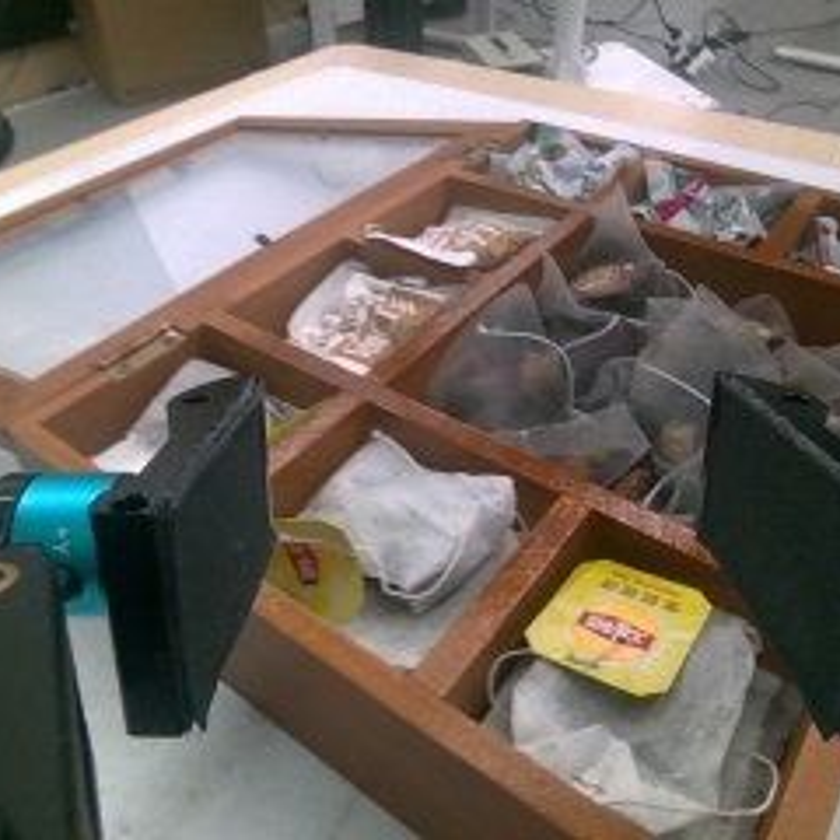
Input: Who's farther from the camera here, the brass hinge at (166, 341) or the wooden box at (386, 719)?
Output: The brass hinge
